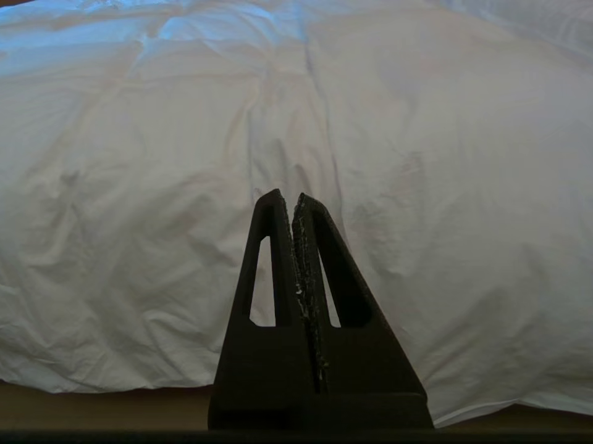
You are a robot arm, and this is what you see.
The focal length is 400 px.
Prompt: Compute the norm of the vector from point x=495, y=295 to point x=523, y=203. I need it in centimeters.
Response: About 11.8 cm apart.

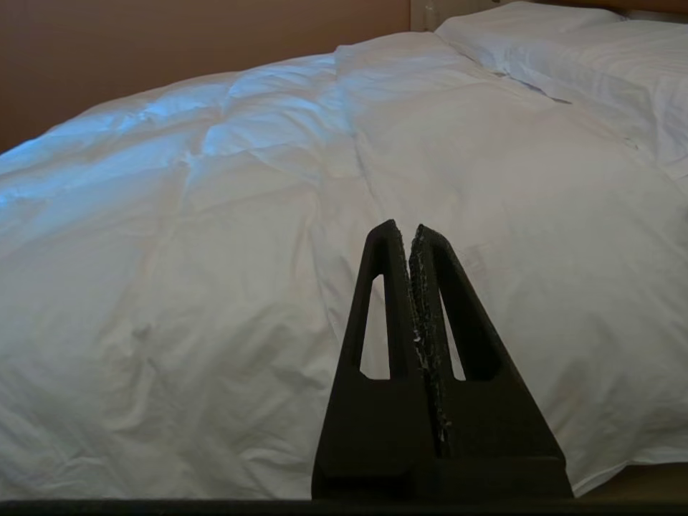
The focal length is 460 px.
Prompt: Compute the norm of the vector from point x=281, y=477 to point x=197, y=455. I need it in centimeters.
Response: About 12.7 cm apart.

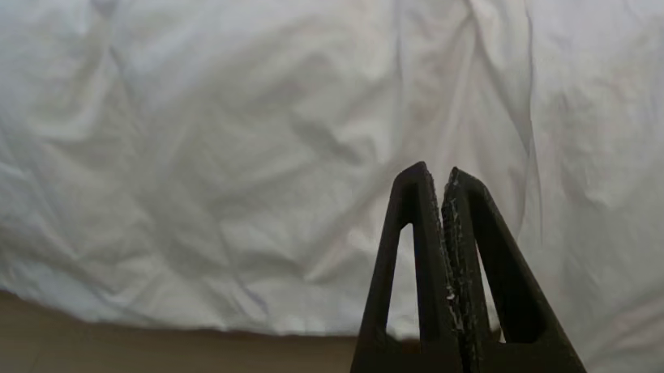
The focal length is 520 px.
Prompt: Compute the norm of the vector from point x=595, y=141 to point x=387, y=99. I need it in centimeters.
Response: About 18.3 cm apart.

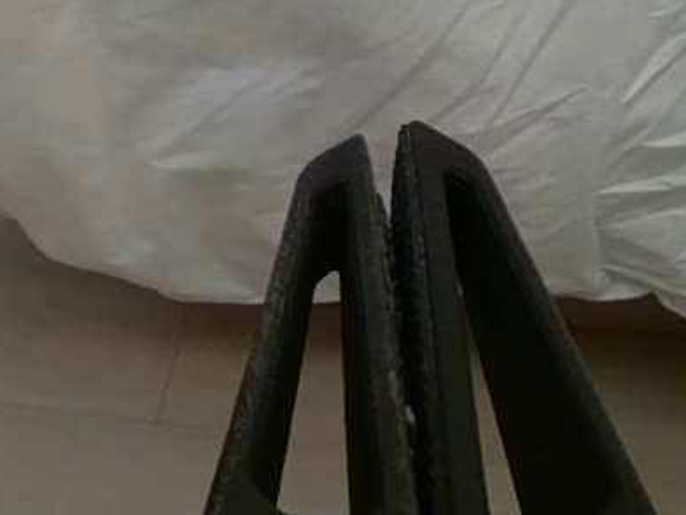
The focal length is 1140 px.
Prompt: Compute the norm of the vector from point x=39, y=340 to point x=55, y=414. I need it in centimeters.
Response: About 7.5 cm apart.

